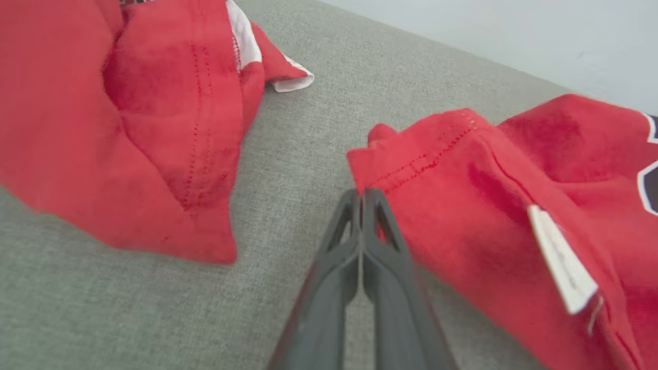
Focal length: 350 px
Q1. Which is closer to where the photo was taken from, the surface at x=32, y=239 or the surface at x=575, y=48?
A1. The surface at x=32, y=239.

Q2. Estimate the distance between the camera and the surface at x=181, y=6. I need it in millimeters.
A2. About 155 mm.

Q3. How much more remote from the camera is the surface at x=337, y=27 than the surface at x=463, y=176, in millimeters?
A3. About 163 mm.

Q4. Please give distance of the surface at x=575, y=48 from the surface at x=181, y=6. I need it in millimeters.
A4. About 527 mm.

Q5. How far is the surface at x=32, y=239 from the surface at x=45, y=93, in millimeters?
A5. About 57 mm.

